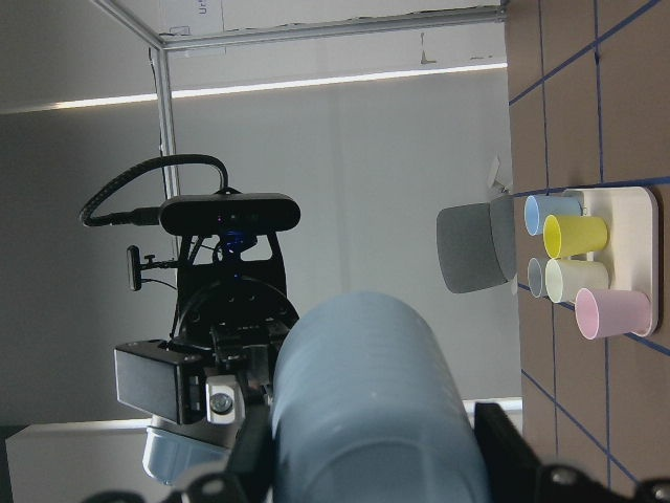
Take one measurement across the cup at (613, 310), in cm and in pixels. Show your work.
Physical size ~ 6.3 cm
Endpoints: (613, 290), (613, 334)
Size in the image = 334 - 290 = 44 px
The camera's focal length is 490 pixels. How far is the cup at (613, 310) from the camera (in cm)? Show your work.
Depth = focal length * physical size / size in the image = 490 * 6.3 / 44 = 70.2 cm
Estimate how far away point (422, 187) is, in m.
2.47
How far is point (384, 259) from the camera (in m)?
2.51
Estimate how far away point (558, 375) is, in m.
1.08
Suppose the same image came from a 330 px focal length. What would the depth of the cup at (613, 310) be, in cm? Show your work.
Depth = focal length * physical size / size in the image = 330 * 6.3 / 44 = 47.2 cm
